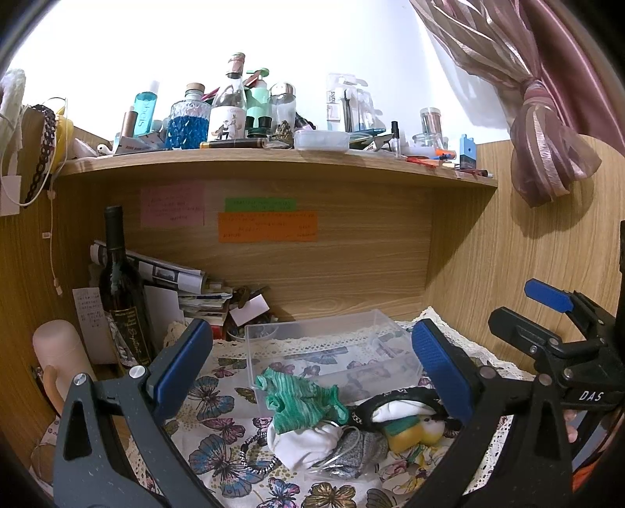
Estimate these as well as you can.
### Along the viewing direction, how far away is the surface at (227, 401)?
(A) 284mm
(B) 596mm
(A)

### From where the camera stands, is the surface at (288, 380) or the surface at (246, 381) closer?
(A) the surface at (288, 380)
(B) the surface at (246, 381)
(A)

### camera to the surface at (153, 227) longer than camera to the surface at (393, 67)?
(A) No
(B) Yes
(A)

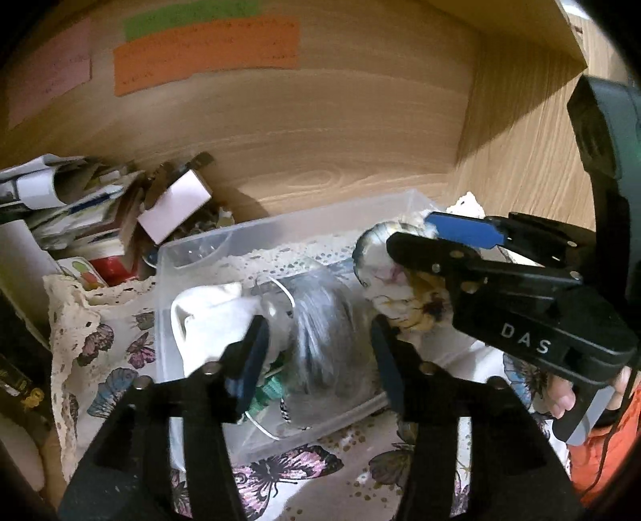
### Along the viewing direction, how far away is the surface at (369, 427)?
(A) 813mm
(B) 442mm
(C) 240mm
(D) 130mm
(D)

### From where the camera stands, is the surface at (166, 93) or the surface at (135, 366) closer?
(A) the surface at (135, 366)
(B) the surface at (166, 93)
(A)

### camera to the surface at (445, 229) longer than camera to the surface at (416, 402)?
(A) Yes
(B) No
(A)

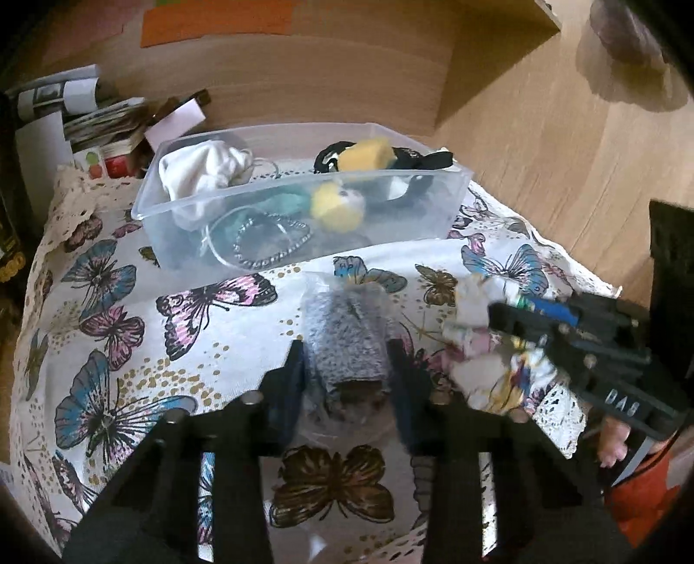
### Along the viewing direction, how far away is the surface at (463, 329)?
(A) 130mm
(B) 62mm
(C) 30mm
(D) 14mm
(A)

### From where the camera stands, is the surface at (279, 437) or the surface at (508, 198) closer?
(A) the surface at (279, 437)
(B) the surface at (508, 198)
(A)

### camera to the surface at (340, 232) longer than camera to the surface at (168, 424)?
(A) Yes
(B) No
(A)

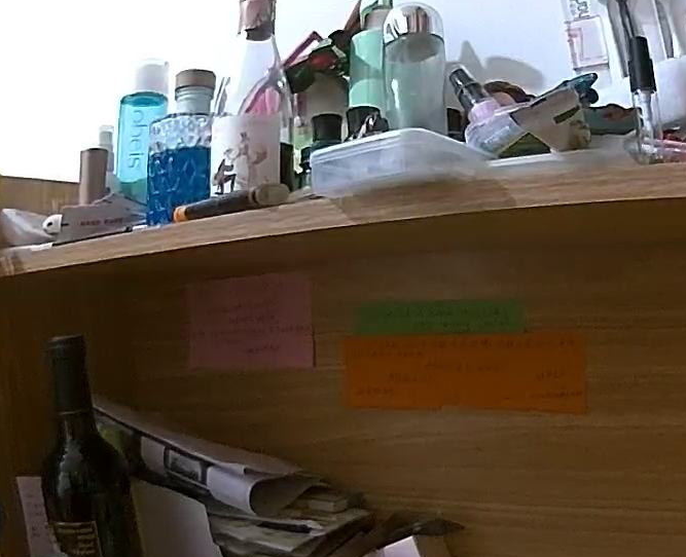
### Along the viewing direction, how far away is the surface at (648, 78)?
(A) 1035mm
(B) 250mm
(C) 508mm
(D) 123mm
(B)

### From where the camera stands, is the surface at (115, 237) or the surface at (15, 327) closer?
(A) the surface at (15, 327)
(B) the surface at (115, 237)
(B)

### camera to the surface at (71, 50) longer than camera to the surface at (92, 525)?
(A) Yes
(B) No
(A)

